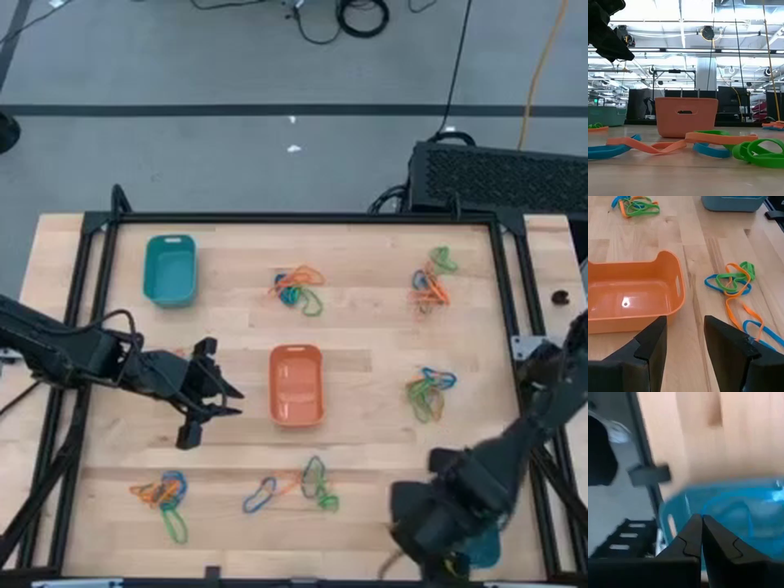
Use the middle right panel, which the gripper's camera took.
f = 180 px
1. Quick sanity check: is the orange basket at (616,296) closer than 0.3 metres to the end effector tips?
yes
